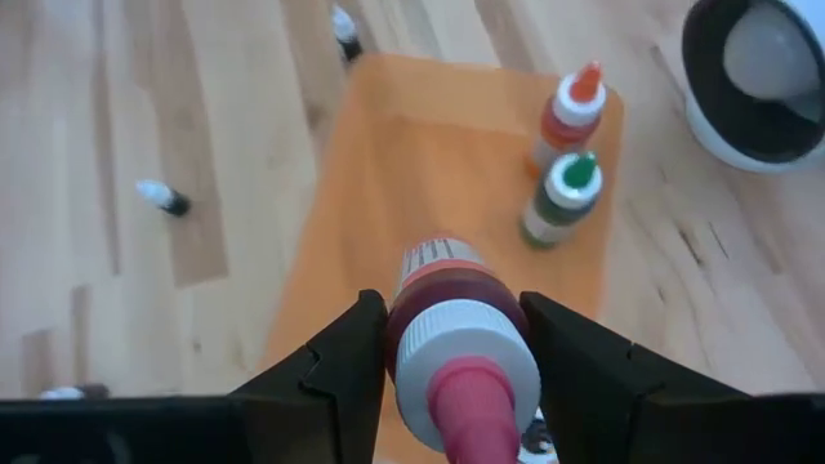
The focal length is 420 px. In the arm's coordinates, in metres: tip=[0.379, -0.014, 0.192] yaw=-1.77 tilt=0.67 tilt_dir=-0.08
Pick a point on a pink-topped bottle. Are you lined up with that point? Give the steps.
Pink-topped bottle: at (454, 355)
Going straight down, the gripper lands at: (455, 308)
Error right in the picture ≈ 0.000 m
Error up in the picture ≈ -0.013 m
Picture right, in the arm's axes = (cos(yaw), sin(yaw)) = (cos(-1.77), sin(-1.77)) = (-0.198, -0.980)
Picture up, in the arm's axes = (-sin(yaw), cos(yaw)) = (0.980, -0.198)
Move = error right · picture right + error up · picture up = 0.000 · (-0.198, -0.980) + (-0.013) · (0.980, -0.198) = (-0.013, 0.003) m
New position = tip + move = (0.379, -0.014) + (-0.013, 0.003) = (0.366, -0.011) m
Distance to move = √((-0.013)² + 0.003²) = 0.013 m
Lined up (within 0.02 m)? 0.013 < 0.02, so yes
